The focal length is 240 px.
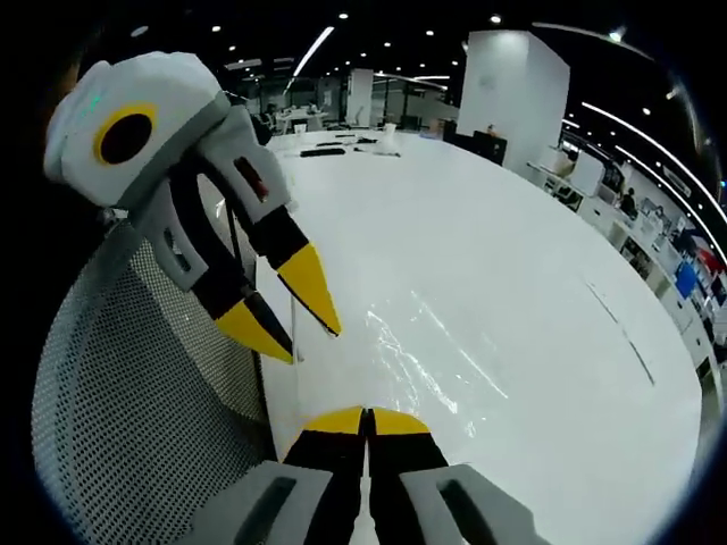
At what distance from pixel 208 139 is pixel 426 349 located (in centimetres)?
24.4

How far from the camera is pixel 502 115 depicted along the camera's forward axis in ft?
5.515

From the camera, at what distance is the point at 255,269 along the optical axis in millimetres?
304

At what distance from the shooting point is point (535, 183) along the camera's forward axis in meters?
2.073

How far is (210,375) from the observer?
16.3cm

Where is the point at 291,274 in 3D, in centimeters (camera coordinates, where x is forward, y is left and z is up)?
(11.1, 3.5, 0.8)

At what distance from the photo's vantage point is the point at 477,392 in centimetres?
19.8

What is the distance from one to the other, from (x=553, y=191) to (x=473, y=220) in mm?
3244

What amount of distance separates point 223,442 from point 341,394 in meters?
0.109

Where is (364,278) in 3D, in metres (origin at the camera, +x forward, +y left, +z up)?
(0.300, 0.001, 0.015)

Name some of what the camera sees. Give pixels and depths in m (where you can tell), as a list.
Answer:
- clear resealable bag (426, 363)
- white table (511, 261): 0.361 m

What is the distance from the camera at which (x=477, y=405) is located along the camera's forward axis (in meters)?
0.187

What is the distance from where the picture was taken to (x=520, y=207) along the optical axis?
0.586m

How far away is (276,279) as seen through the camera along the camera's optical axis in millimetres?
287

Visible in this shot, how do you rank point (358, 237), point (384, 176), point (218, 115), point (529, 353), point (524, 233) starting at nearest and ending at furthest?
point (218, 115) → point (529, 353) → point (358, 237) → point (524, 233) → point (384, 176)

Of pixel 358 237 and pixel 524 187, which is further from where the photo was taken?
pixel 524 187

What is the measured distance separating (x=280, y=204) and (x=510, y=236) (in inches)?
18.89

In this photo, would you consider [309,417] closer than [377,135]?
Yes
